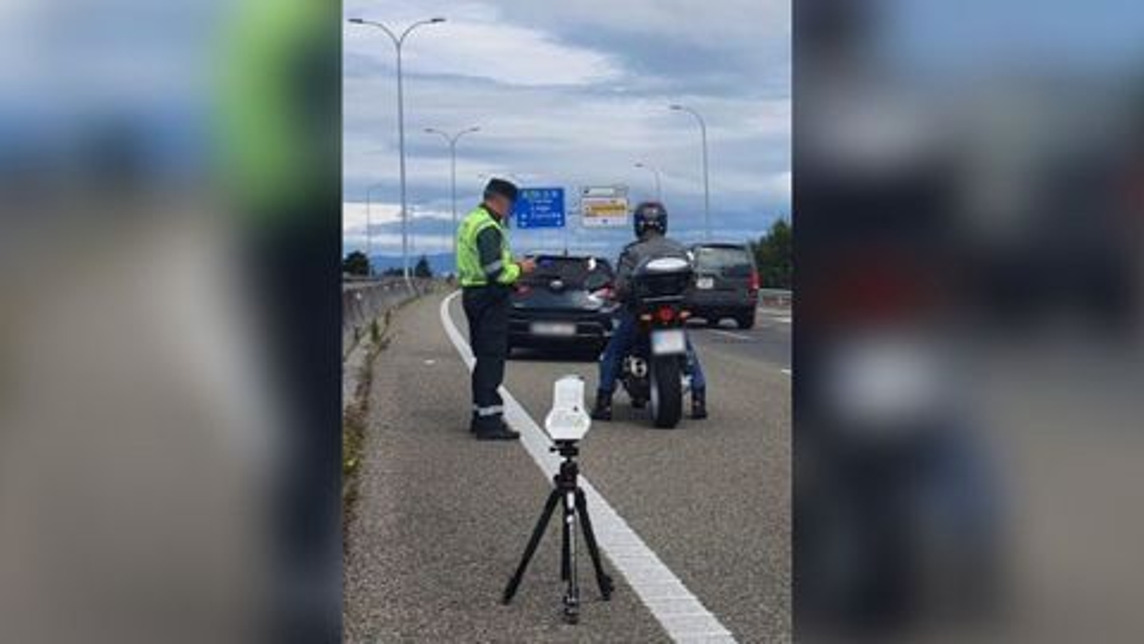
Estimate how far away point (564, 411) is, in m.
5.066
